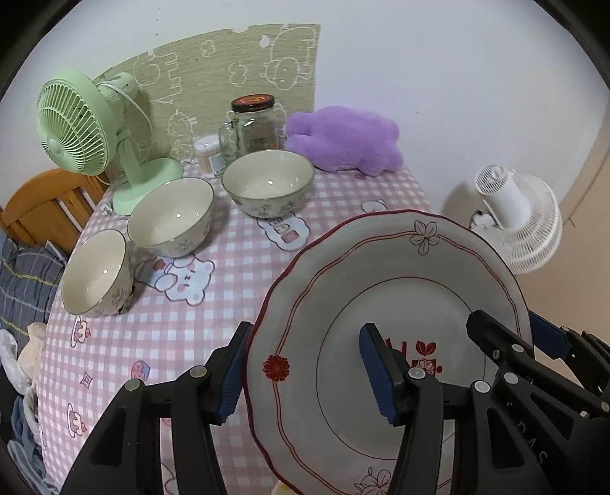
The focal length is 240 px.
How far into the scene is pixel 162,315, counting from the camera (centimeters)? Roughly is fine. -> 25 cm
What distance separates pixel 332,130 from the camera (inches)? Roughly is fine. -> 14 in
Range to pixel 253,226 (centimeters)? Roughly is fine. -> 33 cm
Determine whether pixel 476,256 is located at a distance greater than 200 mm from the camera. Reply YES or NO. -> NO
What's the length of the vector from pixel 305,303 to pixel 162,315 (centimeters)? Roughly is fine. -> 23 cm
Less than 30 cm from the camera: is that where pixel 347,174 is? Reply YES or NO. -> NO
